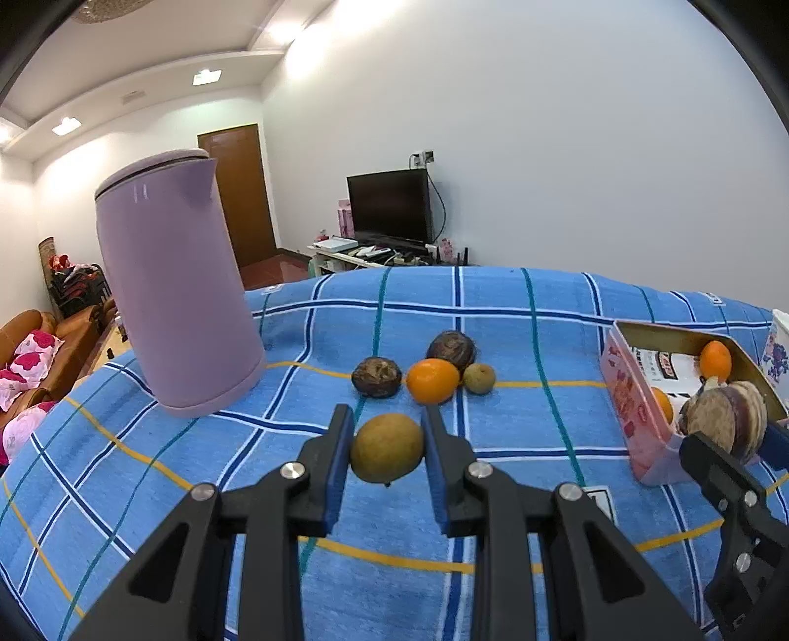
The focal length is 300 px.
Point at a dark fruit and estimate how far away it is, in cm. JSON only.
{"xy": [376, 377], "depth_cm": 24.2}
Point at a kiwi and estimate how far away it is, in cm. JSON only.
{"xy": [387, 448], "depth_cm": 9.7}
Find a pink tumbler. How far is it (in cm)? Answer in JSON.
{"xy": [171, 270], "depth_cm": 18.9}
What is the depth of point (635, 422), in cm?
15.5
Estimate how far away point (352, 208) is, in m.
2.103
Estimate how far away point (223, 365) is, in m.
0.242
